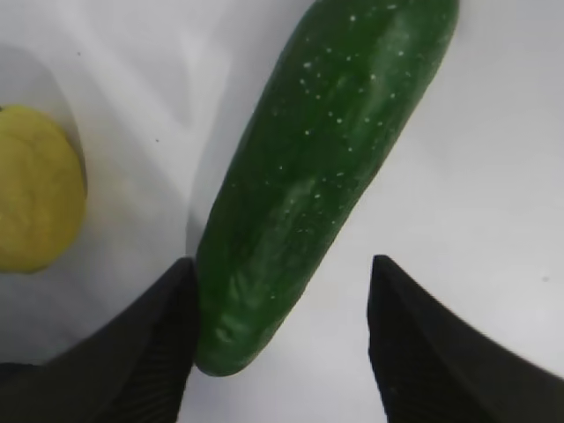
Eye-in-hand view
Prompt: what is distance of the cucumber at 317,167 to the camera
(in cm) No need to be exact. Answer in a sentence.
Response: I'd say 13 centimetres.

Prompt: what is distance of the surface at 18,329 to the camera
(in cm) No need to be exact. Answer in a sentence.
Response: I'd say 25 centimetres.

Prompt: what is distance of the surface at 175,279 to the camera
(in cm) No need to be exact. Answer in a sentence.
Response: I'd say 10 centimetres.

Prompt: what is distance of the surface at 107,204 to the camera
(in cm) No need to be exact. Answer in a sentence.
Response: I'd say 20 centimetres.

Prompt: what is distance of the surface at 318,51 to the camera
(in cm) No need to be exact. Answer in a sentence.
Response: I'd say 12 centimetres.

